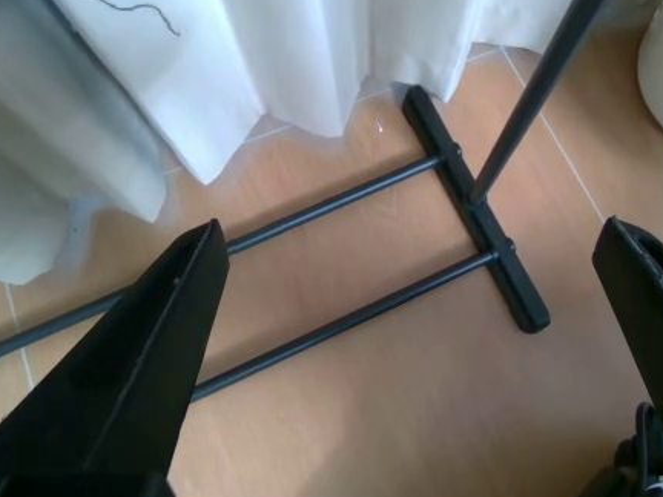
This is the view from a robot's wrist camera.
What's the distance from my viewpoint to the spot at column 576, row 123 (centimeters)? Roughly 77 centimeters.
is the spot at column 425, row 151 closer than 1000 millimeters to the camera Yes.
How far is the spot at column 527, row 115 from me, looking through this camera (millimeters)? Roughly 470 millimeters.
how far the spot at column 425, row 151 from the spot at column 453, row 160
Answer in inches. Roughly 2 inches.
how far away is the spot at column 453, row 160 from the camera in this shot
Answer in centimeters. Roughly 73 centimeters.
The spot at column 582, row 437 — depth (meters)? Roughly 0.63 meters.
